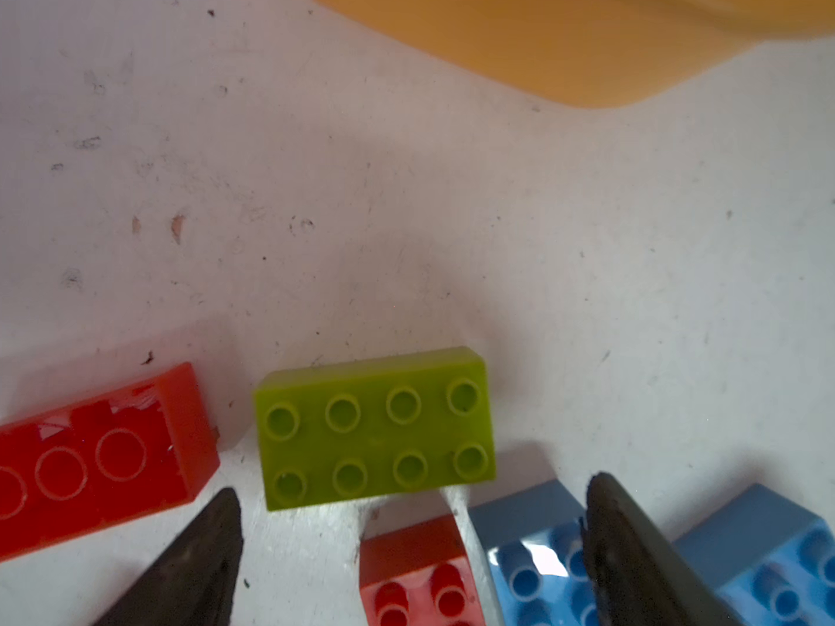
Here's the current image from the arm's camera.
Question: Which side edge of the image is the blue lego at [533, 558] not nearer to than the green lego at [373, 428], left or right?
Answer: Left

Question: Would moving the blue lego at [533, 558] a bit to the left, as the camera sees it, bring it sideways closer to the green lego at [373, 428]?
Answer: Yes

